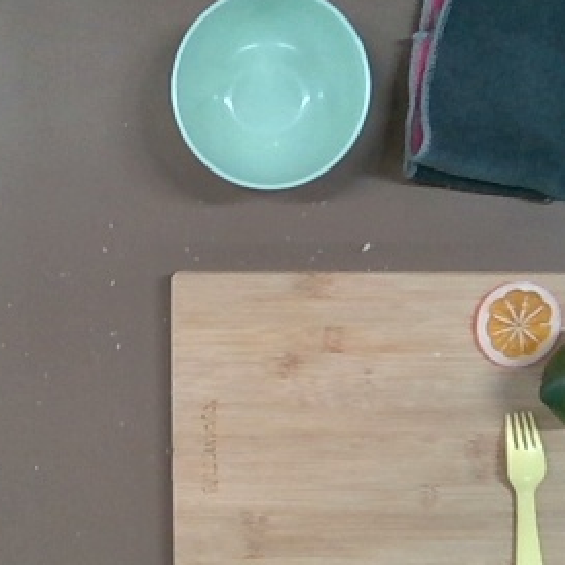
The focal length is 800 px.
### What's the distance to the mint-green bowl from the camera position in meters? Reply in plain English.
The depth is 0.512 meters.

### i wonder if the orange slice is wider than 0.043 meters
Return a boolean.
true

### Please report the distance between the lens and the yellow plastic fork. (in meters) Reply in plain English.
0.537 meters.

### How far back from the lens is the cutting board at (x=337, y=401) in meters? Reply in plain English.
Somewhere near 0.546 meters.

